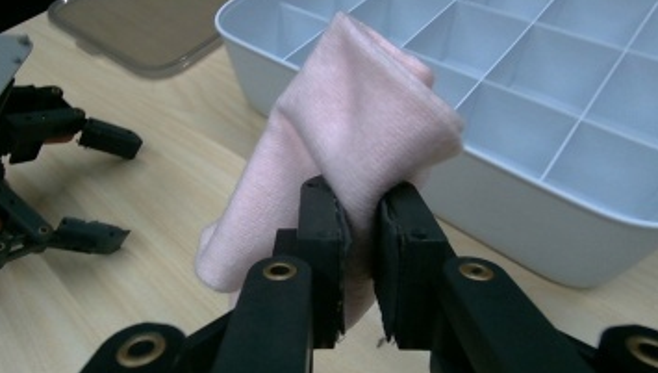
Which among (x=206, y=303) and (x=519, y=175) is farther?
(x=206, y=303)

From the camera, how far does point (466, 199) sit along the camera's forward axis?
22.7cm

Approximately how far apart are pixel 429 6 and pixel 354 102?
0.298 metres

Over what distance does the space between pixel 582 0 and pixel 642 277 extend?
0.739 feet

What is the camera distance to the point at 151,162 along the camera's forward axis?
0.314 metres

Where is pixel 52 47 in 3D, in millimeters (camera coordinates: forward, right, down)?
(429, -302, -152)

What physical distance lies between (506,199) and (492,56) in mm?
178

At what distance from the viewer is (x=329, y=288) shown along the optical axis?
7.5cm

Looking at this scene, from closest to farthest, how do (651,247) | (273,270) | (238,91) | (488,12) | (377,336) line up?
(273,270) < (651,247) < (377,336) < (488,12) < (238,91)

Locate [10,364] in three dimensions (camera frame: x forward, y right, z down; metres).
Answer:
(0.227, -0.183, 0.102)

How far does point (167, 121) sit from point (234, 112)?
5.8 centimetres

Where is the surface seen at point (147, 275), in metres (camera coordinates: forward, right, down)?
(0.256, -0.117, 0.057)

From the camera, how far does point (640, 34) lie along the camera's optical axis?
1.024 feet

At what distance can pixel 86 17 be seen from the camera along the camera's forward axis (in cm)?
45.9

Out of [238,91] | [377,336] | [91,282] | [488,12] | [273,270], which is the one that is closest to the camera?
[273,270]

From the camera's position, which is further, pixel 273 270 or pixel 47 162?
pixel 47 162

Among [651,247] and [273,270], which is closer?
[273,270]

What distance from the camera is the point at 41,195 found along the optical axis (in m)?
0.302

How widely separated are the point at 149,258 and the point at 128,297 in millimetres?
27

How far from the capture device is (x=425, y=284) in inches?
2.94

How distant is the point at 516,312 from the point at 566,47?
294mm

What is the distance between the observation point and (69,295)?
9.84 inches

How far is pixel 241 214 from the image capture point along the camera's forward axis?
0.106 m
